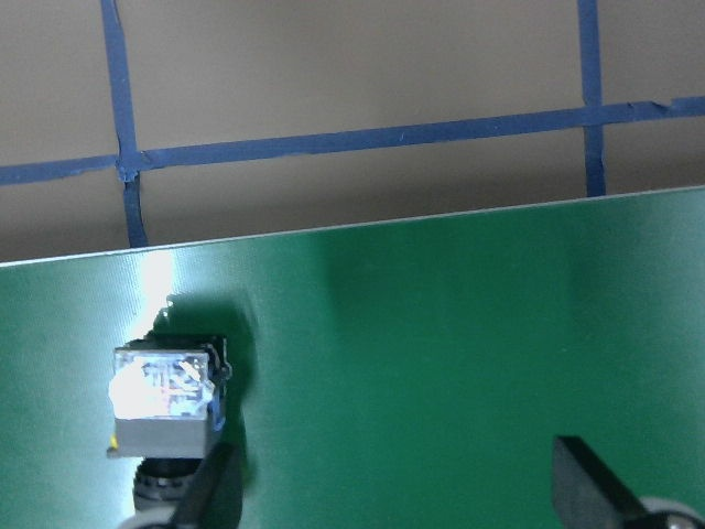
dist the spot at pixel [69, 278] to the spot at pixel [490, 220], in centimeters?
17.0 centimeters
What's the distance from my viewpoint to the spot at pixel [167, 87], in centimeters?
26.6 centimeters, roughly.
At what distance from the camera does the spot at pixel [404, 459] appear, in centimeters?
21.3 centimeters, roughly.
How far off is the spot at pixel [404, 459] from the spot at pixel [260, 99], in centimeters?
roughly 18.9 centimeters
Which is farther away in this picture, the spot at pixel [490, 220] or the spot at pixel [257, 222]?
the spot at pixel [257, 222]
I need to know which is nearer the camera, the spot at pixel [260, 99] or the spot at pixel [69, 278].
The spot at pixel [69, 278].
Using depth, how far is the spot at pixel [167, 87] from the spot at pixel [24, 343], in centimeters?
Around 14.2 centimeters.
